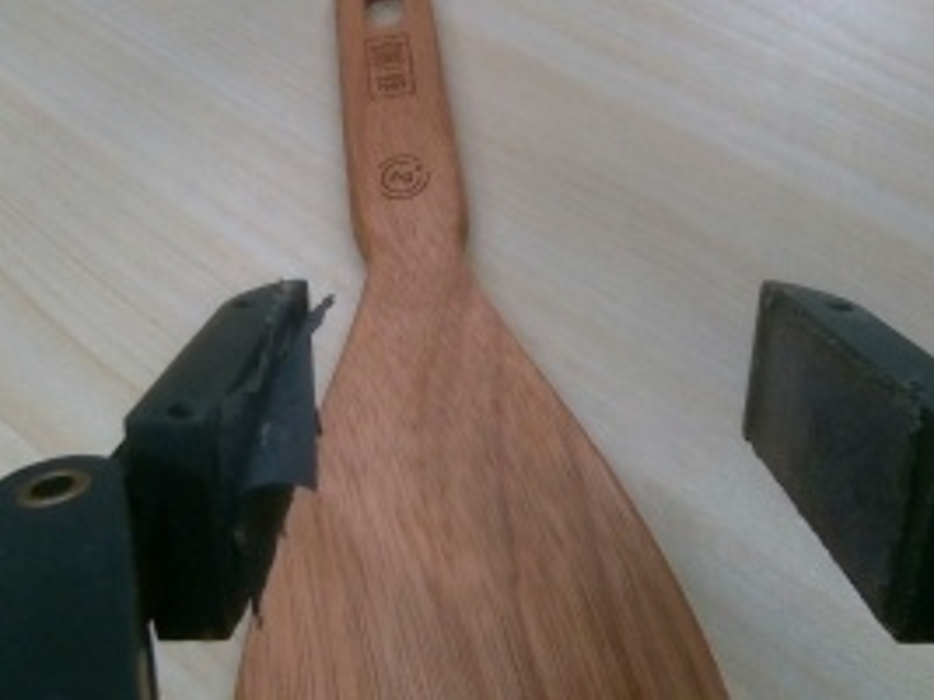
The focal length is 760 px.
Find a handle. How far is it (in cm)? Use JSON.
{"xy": [407, 201], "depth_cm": 15.8}
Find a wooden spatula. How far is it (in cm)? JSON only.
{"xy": [473, 586], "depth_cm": 12.4}
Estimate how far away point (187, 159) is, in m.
0.181
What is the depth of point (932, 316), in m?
0.149
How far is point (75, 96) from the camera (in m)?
0.194
